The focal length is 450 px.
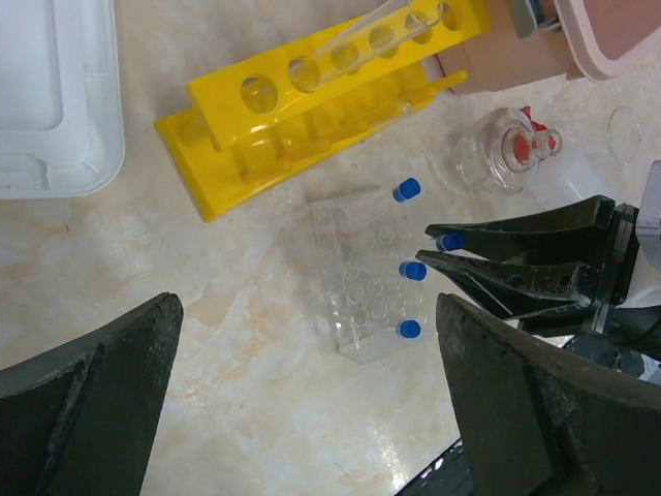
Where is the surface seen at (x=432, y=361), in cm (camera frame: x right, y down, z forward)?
(9.7, 10.8, 43.3)

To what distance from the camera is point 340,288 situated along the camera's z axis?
0.377m

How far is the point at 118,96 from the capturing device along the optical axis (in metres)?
0.275

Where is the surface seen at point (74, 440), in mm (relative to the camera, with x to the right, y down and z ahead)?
(-48, 36, 80)

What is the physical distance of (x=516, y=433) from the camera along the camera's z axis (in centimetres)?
9.5

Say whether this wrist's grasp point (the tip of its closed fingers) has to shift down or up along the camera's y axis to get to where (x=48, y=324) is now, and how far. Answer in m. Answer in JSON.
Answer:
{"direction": "down", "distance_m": 0.030}

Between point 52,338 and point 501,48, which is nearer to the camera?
point 52,338

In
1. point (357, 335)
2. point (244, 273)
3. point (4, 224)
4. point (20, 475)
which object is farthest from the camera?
point (357, 335)

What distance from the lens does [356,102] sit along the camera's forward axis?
1.198 feet

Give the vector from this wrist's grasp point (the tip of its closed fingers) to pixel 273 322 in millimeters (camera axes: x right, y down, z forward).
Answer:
(-38, 40, 201)

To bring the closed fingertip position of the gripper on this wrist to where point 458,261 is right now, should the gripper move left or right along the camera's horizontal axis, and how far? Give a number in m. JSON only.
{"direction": "right", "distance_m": 0.095}

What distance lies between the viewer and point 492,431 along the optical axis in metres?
0.106

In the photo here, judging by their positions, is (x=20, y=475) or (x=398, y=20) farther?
(x=398, y=20)

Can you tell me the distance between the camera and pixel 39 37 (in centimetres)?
26.3

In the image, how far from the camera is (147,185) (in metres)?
0.301

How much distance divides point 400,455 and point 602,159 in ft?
1.406

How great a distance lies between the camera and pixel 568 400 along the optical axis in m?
0.076

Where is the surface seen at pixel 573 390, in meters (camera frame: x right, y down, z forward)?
(0.040, 0.023, 0.075)

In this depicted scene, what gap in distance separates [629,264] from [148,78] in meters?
0.318

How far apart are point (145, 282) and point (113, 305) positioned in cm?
2.5

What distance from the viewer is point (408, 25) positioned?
29.2cm

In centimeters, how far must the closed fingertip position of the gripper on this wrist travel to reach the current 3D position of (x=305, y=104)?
15.0

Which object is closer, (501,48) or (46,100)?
(46,100)

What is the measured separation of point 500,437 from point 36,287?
279 millimetres

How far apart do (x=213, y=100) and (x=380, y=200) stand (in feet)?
0.653

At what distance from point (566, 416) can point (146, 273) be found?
0.280m

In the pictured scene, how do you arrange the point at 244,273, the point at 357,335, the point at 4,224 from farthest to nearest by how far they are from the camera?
the point at 357,335, the point at 244,273, the point at 4,224
